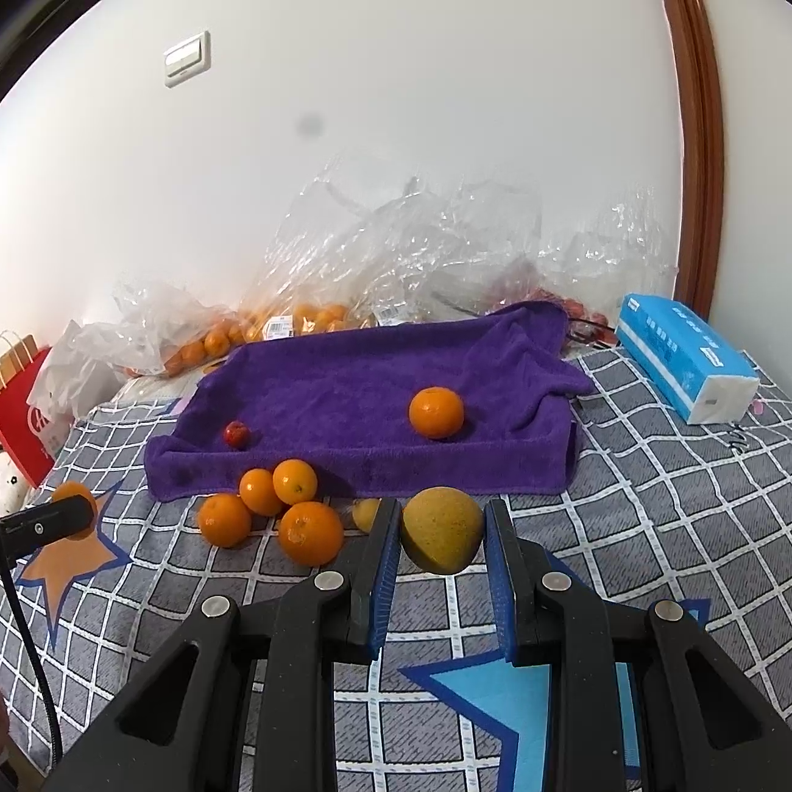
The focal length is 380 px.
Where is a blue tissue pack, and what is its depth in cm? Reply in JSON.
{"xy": [686, 360], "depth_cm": 27.3}
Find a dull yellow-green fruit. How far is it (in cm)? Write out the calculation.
Location: (442, 529)
Opposite edges: (442, 487), (442, 575)
Size in pixels = 575 - 487 = 88 px
True size ≈ 2.6 cm
Depth = focal length × true size / size in pixels = 380 × 2.6 / 88 = 11.2 cm
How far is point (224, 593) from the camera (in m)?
0.193
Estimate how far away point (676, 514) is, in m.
0.214
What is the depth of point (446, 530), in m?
0.102
